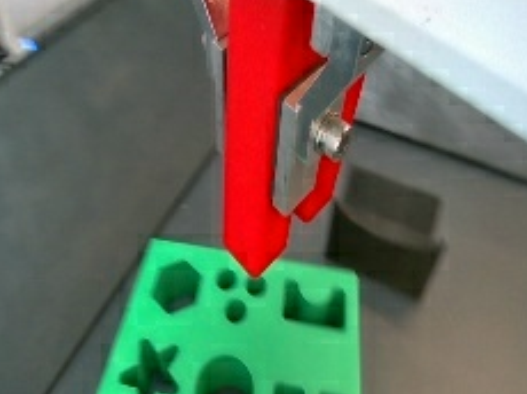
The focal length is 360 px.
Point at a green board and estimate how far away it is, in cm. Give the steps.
Position in the image: (198, 335)
Opposite edges: (101, 383), (358, 383)
Apparent span = 358 - 101 = 257 px
Physical span ≈ 23.1 cm
Distance = focal length × physical span / apparent span = 360 × 23.1 / 257 = 32.4 cm
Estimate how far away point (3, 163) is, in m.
0.372
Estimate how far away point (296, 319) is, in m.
0.395
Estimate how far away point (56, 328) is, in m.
0.384
